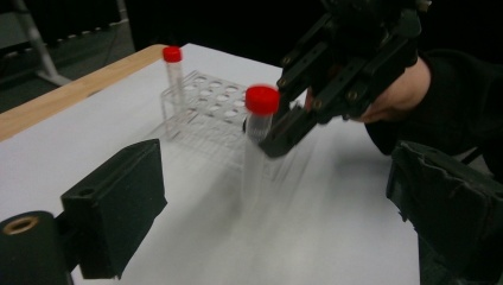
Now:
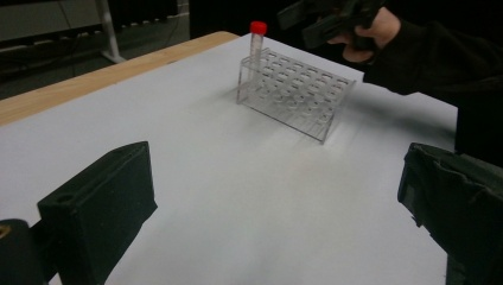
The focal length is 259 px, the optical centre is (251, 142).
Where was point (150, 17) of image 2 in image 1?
[89, 26]
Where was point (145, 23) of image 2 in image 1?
[84, 33]
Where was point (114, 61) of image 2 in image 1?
[52, 81]
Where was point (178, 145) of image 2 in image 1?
hidden
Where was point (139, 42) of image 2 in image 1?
[80, 56]
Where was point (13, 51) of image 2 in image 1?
out of view
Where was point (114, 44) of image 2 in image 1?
[49, 63]
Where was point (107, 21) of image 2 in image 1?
[35, 38]
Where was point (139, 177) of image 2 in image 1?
on the gripper
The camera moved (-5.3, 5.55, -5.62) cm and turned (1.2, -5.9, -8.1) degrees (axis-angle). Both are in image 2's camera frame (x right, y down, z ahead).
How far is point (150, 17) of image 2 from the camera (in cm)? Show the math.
Match in image 1: (89, 26)
Lens distortion: small
Without the rotation = (89, 26) rotated by (-1.2, 5.9, 8.1) degrees = (141, 20)
Parallax in x = 141 - 150 = -9 px, too small to triangulate
Estimated depth ≈ 226.4 cm
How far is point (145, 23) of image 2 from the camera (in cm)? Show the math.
Match in image 1: (84, 33)
Lens distortion: small
Without the rotation = (84, 33) rotated by (-1.2, 5.9, 8.1) degrees = (136, 26)
Parallax in x = 136 - 145 = -9 px, too small to triangulate
Estimated depth ≈ 226.7 cm
